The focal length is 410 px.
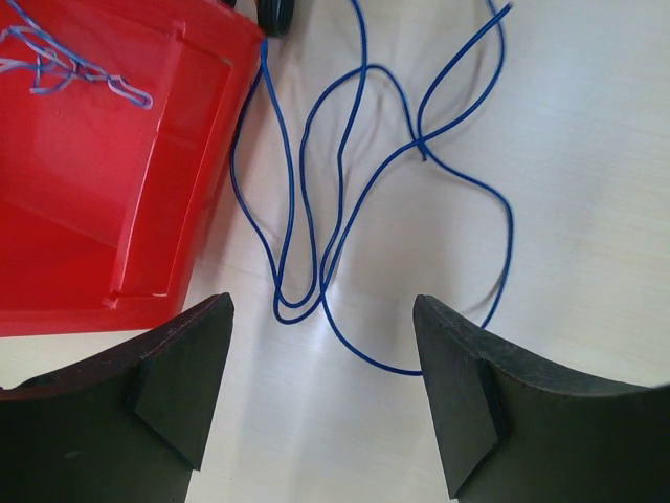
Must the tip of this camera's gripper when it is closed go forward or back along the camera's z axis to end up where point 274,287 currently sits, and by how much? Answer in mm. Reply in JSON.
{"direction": "forward", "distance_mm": 37}

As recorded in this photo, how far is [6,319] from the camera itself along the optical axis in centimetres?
12.7

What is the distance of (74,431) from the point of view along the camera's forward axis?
6.2 centimetres

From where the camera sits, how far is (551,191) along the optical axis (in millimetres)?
161

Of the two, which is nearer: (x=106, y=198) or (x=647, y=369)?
(x=647, y=369)

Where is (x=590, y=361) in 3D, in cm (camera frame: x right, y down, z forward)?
(10.7, 4.4, 17.2)

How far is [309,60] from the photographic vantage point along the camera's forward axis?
0.17 meters

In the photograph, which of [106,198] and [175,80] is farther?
[106,198]

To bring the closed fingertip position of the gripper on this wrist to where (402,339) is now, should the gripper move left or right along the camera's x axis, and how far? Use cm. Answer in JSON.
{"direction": "right", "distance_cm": 3.4}

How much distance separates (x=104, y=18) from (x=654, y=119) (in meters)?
0.23

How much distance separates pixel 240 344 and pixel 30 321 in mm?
85

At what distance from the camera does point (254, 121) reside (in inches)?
6.81

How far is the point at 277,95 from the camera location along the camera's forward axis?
169 mm

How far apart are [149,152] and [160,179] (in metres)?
0.01

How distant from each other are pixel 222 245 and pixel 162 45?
88 millimetres

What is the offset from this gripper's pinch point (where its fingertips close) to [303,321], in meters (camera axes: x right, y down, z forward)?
(-0.010, 0.013, 0.038)

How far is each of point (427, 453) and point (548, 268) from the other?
0.10 metres

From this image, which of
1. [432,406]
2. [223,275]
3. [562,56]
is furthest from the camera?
[223,275]

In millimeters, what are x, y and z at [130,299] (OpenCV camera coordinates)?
(-78, 16, 152)

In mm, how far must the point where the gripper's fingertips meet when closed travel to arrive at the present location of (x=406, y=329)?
50

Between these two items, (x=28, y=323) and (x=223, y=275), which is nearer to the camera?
(x=28, y=323)

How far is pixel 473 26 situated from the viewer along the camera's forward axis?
15.4 centimetres

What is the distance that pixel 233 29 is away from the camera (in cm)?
14.1

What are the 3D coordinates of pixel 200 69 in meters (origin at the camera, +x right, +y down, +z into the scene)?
(-0.047, -0.064, 0.138)

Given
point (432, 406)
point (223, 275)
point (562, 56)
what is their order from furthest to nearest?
point (223, 275)
point (562, 56)
point (432, 406)

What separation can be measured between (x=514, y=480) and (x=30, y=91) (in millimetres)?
234

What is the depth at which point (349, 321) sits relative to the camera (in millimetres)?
184
